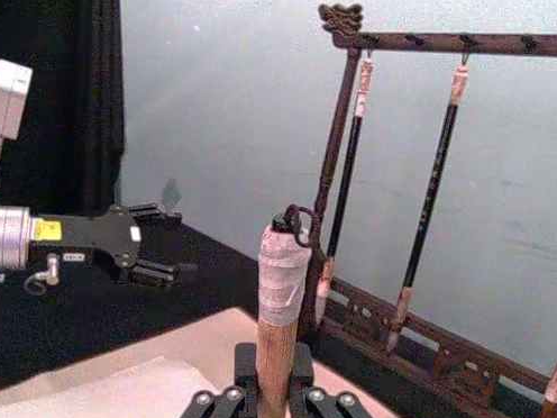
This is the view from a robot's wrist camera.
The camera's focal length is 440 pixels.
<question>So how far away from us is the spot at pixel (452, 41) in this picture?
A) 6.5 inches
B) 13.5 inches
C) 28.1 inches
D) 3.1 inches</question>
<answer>B)</answer>
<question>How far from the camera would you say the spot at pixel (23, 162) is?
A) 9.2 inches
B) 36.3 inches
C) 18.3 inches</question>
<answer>B)</answer>
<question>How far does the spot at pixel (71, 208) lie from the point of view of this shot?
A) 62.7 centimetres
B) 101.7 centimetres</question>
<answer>B)</answer>
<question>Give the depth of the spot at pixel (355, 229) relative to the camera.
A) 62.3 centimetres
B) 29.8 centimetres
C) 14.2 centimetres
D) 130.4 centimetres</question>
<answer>A)</answer>
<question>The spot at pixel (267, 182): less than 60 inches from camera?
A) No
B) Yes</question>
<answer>B)</answer>
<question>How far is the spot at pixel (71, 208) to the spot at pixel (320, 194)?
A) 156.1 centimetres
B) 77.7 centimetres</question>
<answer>B)</answer>
